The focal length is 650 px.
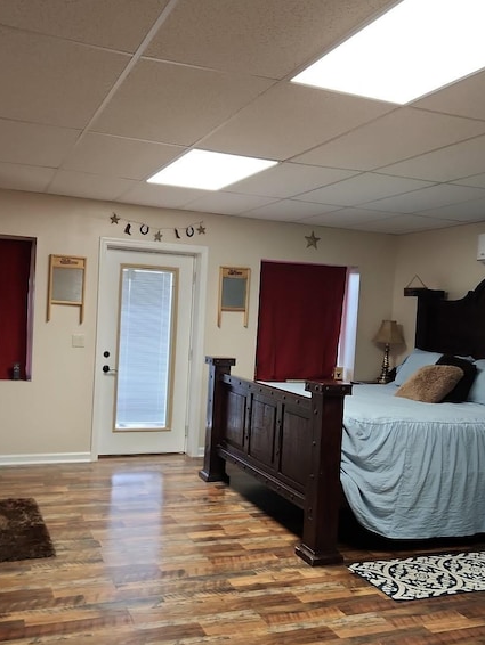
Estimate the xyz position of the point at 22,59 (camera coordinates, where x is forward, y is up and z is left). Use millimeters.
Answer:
(2502, 1009, 846)

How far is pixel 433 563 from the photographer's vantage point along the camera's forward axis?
383 centimetres

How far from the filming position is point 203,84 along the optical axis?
2.69m

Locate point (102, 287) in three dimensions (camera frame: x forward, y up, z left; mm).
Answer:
(5847, 312, 1270)

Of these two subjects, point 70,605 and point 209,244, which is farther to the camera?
point 209,244

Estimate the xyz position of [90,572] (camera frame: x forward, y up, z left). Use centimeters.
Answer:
(341, -134, 81)

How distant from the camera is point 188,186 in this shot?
4896 millimetres

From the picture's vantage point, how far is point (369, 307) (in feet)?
22.5

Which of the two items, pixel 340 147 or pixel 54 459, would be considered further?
pixel 54 459

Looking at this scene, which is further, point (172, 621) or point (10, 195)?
point (10, 195)

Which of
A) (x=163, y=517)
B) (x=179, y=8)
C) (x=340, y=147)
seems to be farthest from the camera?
(x=163, y=517)

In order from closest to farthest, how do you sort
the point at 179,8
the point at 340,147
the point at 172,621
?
the point at 179,8 < the point at 172,621 < the point at 340,147

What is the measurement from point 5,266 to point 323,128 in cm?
352

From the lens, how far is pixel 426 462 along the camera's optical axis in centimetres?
396

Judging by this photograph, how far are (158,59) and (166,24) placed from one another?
1.01 ft

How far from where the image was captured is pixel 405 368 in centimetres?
597

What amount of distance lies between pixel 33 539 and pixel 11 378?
2.17 m

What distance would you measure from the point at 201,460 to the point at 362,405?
6.88 feet

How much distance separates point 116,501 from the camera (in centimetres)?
468

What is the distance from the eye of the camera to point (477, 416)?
14.3 feet

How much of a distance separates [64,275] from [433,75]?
3932 mm

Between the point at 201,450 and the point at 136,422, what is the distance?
70 cm

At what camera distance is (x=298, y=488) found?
409 cm
